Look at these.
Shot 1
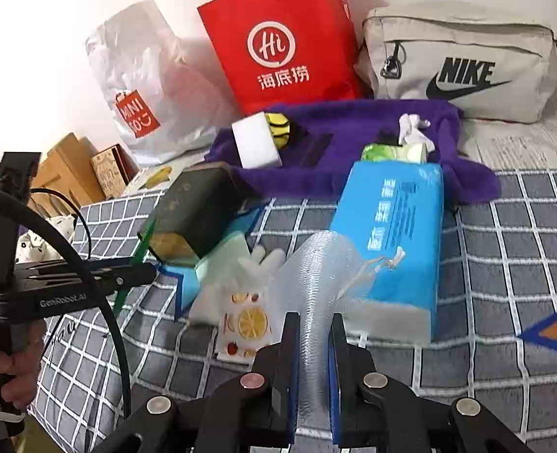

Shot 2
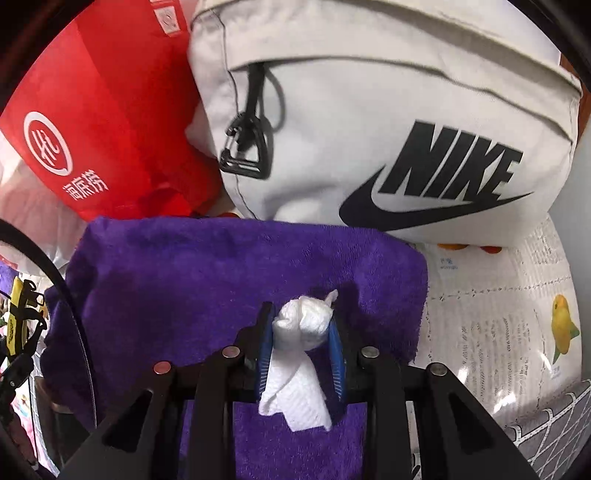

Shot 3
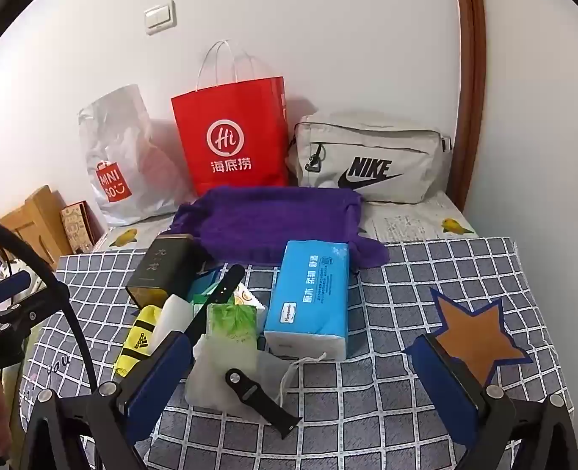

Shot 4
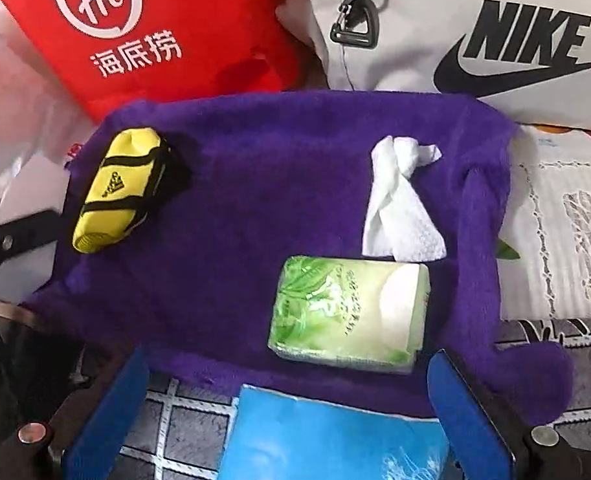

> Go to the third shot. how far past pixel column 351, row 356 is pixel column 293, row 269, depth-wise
Pixel column 293, row 269 sits 0.052 m further back.
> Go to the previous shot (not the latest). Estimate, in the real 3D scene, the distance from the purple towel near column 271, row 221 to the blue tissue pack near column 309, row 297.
I'd say 0.262 m.
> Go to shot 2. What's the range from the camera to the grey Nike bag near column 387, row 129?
The camera is 0.090 m from the grey Nike bag near column 387, row 129.
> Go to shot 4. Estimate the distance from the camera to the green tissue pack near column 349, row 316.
Approximately 0.194 m.
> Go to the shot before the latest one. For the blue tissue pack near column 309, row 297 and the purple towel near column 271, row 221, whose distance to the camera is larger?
The purple towel lies farther out.
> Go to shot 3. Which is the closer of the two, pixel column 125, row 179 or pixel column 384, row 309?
Pixel column 384, row 309.
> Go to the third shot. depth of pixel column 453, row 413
0.057 m, roughly.
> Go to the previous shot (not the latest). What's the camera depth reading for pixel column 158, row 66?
Roughly 0.538 m.
